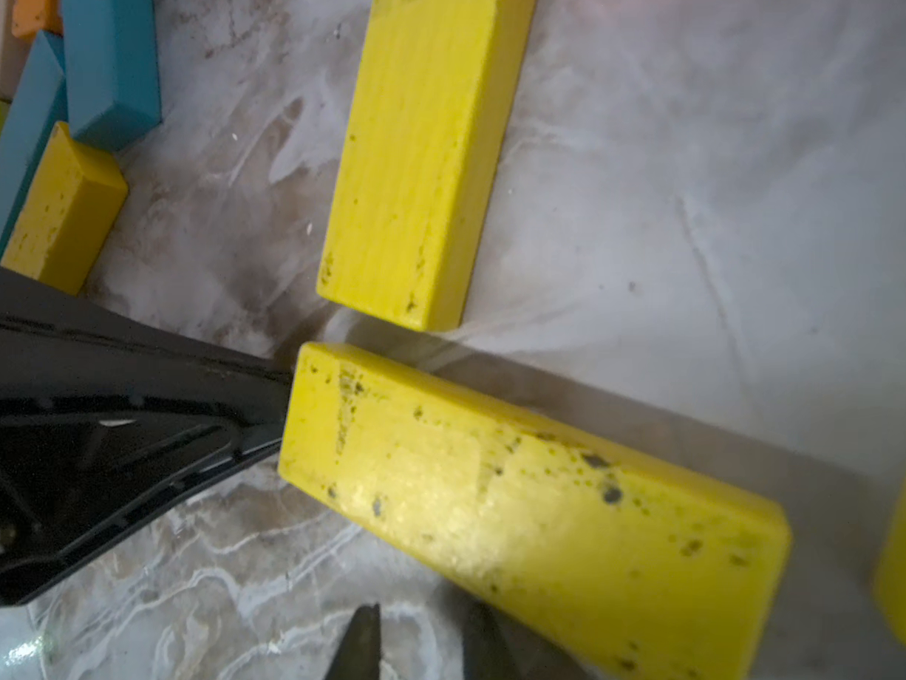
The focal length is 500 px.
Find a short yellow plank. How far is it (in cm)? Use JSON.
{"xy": [80, 188], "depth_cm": 16.0}
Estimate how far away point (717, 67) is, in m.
0.079
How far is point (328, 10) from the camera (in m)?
0.122
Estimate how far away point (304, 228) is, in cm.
12.6
